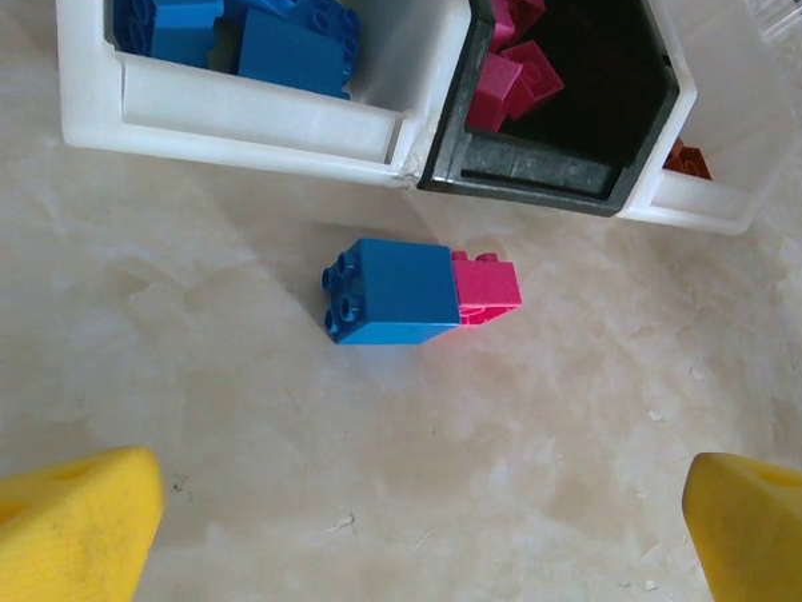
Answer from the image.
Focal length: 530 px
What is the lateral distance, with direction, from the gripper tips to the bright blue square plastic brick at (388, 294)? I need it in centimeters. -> Just about 1.2 cm left.
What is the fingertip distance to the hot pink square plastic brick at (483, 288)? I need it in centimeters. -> Approximately 12.0 cm.
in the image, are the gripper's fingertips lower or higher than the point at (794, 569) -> In the image, the gripper's fingertips appear higher than the point at (794, 569).
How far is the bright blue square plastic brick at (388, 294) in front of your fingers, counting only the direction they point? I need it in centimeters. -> Approximately 9.5 cm.
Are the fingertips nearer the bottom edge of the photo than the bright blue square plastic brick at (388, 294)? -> Yes.
